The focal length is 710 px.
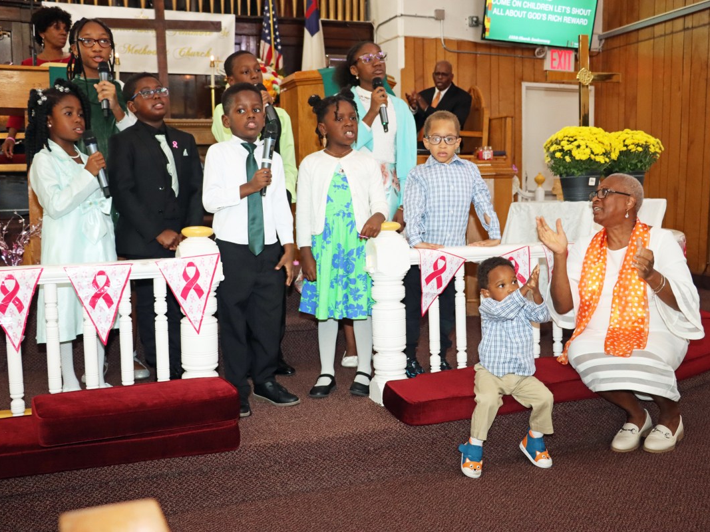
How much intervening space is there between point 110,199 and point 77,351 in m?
1.11

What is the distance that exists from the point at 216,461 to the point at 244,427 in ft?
0.76

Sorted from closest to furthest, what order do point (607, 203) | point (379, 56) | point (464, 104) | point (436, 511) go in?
point (436, 511)
point (607, 203)
point (379, 56)
point (464, 104)

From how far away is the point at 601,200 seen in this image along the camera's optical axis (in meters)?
2.91

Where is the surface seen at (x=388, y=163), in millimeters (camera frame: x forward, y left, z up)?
(3597, -168, 515)

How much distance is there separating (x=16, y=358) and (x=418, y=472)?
1.56m

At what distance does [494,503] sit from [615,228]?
1.25 m

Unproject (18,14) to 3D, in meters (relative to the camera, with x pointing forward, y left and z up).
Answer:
(7.00, 3.29, 2.46)

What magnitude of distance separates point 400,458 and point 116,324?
1.38 meters

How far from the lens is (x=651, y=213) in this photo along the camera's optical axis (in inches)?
155

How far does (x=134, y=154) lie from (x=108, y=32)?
29.0 inches

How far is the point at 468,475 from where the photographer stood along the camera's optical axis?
2.73 m

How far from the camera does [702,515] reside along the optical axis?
7.75 ft

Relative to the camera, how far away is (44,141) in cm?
308

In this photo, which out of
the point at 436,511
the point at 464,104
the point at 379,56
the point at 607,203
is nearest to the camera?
the point at 436,511

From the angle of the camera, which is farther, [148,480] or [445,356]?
[445,356]

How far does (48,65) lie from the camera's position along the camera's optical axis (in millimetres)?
4240

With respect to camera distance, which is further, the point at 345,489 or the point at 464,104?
the point at 464,104

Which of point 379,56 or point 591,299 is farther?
point 379,56

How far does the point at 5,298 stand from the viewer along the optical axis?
8.33 ft

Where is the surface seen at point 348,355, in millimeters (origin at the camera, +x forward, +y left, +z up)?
(3787, 35, -475)

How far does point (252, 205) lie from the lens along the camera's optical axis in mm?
2899

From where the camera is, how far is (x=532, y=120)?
8.42m
